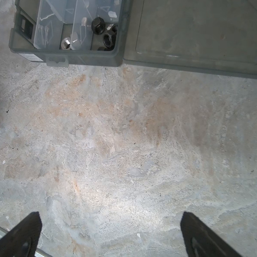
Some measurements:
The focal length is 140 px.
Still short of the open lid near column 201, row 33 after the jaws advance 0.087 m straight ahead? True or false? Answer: True
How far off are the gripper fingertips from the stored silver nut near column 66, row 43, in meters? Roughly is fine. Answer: 0.29 m
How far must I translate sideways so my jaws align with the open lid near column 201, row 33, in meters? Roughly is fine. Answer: Right 0.14 m
